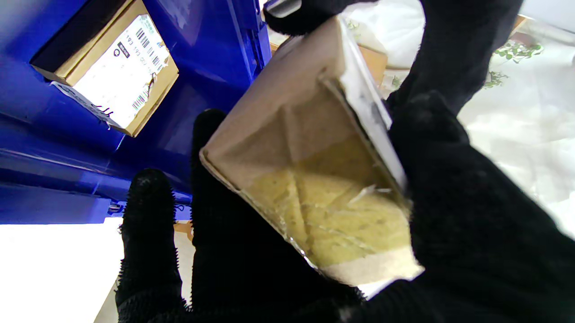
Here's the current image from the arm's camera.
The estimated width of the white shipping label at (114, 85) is six centimetres.
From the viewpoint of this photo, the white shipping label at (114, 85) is twenty-four centimetres away.
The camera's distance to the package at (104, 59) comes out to twenty-two centimetres.
